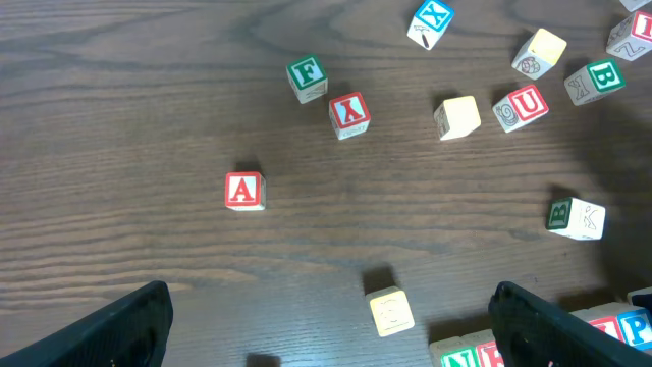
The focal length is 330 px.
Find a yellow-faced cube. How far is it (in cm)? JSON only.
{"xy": [388, 300], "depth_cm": 27.2}
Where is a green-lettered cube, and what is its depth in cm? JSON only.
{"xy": [307, 72], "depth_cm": 31.1}
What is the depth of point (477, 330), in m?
0.30
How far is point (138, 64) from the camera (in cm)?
34.5
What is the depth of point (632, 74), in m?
0.35
